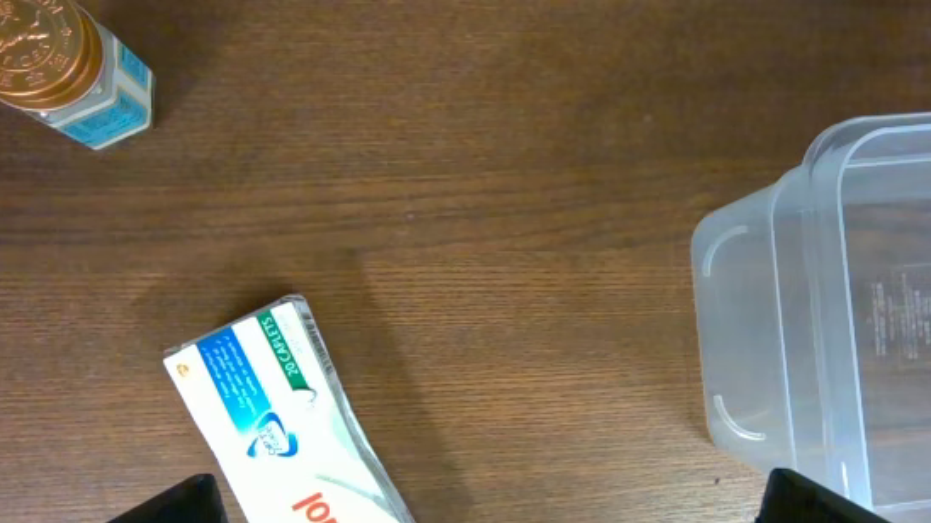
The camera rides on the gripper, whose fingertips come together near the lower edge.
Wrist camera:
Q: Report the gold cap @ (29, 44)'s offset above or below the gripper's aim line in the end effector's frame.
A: Up: 7 centimeters
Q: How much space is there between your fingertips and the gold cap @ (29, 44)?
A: Around 20 centimeters
